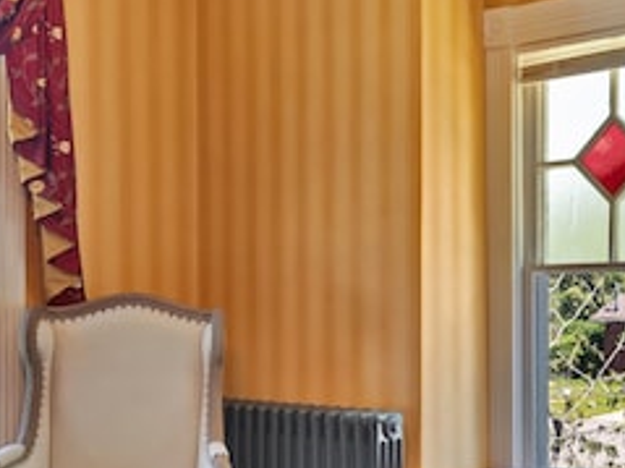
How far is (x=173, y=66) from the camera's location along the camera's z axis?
12.3 feet

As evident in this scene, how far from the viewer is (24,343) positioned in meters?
3.08

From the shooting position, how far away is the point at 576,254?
3.13 meters

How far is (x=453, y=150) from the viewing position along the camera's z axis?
320 cm

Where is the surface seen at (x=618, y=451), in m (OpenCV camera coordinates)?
(1.05, 0.75, 2.95)

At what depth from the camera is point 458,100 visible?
3245 millimetres

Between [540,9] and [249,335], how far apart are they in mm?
1624

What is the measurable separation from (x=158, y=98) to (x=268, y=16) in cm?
53

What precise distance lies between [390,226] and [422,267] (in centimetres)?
20

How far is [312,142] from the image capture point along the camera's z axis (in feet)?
11.1

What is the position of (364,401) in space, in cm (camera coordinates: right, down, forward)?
(19, 59, 316)

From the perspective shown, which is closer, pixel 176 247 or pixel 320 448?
pixel 320 448

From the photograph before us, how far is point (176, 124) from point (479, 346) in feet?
4.91

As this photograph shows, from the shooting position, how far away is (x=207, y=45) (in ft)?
12.5

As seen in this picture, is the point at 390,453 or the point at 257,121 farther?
the point at 257,121

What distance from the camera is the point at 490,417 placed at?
3236 millimetres

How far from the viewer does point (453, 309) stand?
315cm

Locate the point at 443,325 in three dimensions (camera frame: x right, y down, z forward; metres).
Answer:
(0.46, 0.32, 3.09)

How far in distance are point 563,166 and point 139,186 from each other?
1602mm

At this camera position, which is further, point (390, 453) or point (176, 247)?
point (176, 247)

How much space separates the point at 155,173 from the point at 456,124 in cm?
120
